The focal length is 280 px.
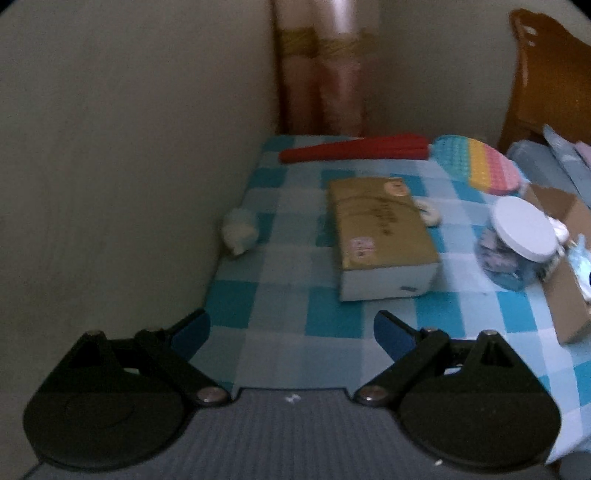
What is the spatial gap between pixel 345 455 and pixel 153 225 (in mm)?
192

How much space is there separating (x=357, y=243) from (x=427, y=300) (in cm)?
10.3

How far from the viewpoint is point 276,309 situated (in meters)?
0.267

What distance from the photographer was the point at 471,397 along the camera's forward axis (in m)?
0.049

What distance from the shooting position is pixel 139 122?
14.9 centimetres

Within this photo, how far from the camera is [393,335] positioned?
108 millimetres

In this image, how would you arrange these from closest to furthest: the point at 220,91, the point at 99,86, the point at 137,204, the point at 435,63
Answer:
1. the point at 99,86
2. the point at 137,204
3. the point at 220,91
4. the point at 435,63

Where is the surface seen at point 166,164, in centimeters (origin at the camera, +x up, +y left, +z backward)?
(6.6, 9.8, -19.3)

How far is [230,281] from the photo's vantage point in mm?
296

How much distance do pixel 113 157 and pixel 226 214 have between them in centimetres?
20.2

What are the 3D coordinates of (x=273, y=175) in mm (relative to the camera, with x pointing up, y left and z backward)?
(115, 29, -425)

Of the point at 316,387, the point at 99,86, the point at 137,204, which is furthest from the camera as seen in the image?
the point at 316,387

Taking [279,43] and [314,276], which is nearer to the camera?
[314,276]

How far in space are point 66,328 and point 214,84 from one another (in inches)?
10.56

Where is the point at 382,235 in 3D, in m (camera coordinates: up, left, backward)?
(0.011, -0.082, -0.241)

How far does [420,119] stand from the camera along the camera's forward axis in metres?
1.022

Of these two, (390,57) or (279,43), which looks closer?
(279,43)

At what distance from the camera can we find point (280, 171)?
0.430 meters

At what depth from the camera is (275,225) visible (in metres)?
0.348

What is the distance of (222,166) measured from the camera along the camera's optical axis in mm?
308

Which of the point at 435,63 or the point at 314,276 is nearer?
the point at 314,276

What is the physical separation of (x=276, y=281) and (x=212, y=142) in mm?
164

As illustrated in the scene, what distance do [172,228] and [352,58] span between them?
0.461m
